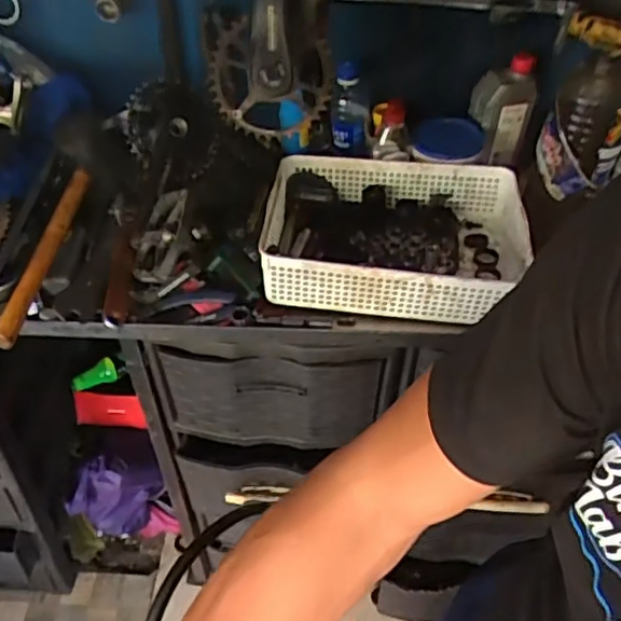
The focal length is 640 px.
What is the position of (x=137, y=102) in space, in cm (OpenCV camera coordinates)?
(-24.1, -28.9, 88.9)

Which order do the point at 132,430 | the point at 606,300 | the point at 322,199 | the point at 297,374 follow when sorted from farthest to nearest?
1. the point at 132,430
2. the point at 322,199
3. the point at 297,374
4. the point at 606,300

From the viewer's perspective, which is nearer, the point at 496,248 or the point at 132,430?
the point at 496,248

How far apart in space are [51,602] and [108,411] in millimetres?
451

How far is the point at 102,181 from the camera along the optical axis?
905mm

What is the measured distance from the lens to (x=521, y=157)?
1.009 meters

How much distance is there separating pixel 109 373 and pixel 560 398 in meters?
1.222

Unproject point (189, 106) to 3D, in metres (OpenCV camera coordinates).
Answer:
(-0.173, -0.291, 0.911)

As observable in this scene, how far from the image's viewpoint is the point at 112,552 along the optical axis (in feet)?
4.833

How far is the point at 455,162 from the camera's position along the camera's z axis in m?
0.905

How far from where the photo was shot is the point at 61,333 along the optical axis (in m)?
0.797

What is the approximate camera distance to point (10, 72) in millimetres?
940

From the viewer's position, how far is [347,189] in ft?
3.093

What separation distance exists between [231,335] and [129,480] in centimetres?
65.6

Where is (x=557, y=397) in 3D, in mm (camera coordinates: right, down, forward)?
(116, 41, 304)

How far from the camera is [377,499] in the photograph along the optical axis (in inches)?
15.34

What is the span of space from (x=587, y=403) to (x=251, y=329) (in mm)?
526

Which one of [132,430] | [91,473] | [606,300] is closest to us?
[606,300]

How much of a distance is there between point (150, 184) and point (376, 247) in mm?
337

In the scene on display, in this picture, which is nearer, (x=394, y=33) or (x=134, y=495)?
(x=394, y=33)

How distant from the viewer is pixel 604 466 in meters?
0.272

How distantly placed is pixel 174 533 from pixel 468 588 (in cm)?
99.9
